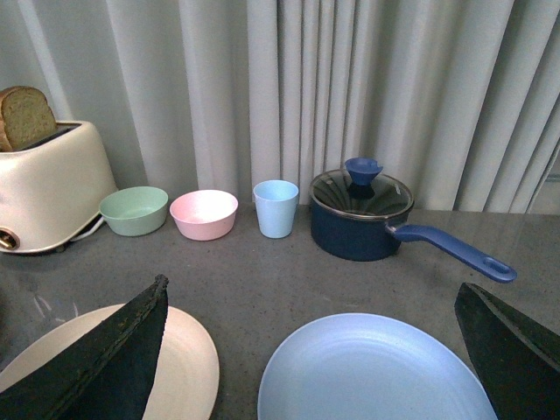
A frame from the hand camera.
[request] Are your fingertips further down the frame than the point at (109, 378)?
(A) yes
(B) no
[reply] B
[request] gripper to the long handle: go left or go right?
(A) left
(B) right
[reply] B
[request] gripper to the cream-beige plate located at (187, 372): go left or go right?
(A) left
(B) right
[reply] A
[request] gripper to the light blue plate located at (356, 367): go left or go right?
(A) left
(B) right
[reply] B
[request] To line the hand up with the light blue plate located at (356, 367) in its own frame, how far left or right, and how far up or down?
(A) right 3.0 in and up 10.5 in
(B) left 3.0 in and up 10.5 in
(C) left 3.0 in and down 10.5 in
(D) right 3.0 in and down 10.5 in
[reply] D
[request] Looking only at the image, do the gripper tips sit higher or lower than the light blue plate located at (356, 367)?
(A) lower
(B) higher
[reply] B
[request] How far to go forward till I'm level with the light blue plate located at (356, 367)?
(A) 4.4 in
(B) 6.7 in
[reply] B
